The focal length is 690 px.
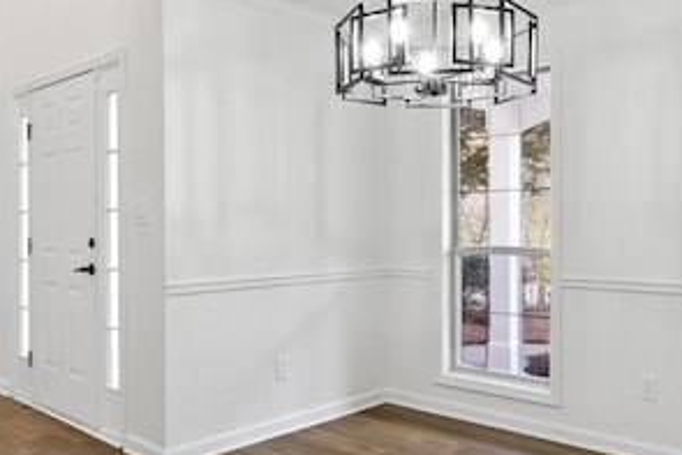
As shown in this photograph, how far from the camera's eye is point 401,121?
15.7ft

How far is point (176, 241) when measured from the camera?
3661 mm

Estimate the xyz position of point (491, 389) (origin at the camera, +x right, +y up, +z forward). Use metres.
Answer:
(0.92, -1.00, 4.24)

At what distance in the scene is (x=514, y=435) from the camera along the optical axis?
160 inches

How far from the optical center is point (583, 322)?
12.6ft

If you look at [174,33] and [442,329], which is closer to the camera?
[174,33]

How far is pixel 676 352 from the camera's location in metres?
3.53

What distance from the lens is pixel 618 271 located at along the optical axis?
3.72 meters

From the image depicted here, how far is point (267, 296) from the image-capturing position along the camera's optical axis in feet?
13.5

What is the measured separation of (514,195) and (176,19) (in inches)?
87.8

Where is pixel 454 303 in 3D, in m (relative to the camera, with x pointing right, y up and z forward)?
(0.75, -0.51, 4.59)

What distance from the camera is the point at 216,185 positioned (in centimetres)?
386

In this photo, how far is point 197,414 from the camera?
3.73 meters

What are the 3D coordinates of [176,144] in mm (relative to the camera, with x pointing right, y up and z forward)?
(-869, 439, 3675)

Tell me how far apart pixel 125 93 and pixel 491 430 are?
2908mm

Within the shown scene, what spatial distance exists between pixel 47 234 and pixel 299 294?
177 cm

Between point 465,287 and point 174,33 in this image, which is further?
point 465,287

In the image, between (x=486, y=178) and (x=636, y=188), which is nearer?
(x=636, y=188)

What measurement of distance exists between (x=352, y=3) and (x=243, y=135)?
110 cm

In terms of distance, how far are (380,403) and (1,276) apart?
2.91m

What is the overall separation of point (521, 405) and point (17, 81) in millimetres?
4044
